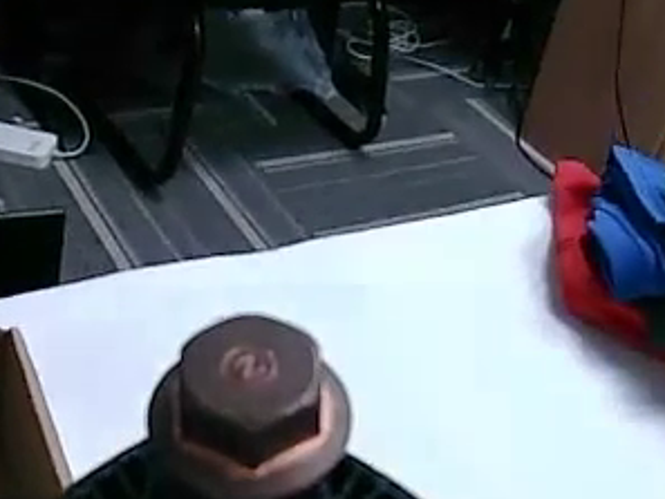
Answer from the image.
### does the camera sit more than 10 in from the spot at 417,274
yes

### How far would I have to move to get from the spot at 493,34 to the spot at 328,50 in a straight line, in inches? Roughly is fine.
19 in

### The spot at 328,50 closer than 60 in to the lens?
no

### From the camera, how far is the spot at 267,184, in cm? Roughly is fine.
191 cm

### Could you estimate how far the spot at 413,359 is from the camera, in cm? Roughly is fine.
48 cm

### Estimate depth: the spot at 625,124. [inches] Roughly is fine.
76 in

